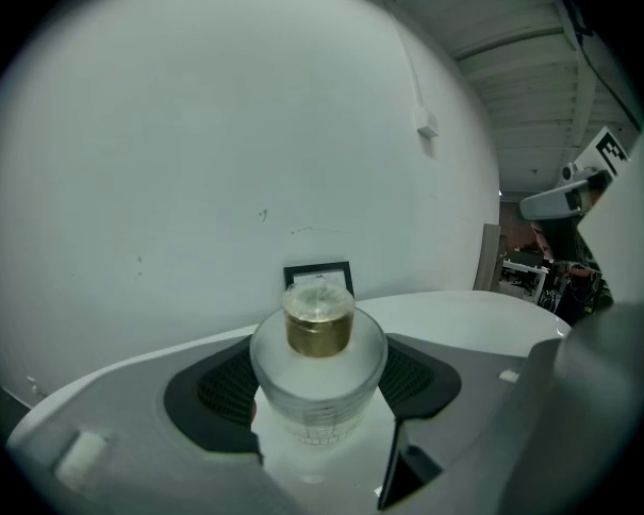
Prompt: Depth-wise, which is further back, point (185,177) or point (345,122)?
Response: point (345,122)

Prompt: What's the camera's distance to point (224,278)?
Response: approximately 271 millimetres

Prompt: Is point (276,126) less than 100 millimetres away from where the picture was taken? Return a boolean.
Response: false

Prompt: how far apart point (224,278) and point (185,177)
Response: approximately 196 millimetres

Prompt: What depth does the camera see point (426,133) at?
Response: approximately 439 millimetres

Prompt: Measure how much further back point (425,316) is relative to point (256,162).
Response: approximately 88 millimetres

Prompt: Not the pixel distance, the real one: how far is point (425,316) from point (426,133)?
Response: approximately 617 millimetres

